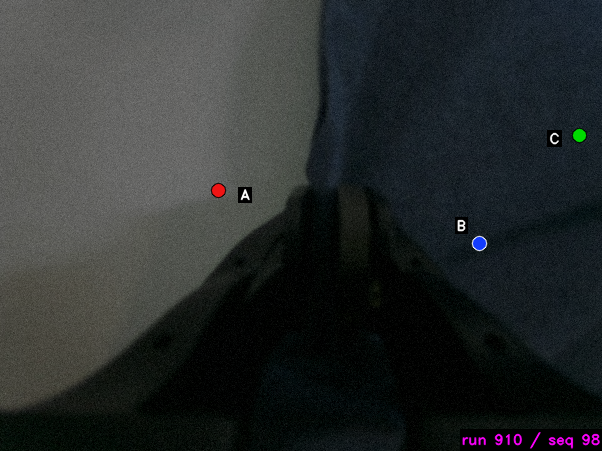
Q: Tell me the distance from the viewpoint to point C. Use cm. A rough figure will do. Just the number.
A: 13
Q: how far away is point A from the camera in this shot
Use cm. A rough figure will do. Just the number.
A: 12
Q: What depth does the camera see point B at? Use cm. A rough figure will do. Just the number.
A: 13
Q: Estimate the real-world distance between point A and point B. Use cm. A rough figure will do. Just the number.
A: 10
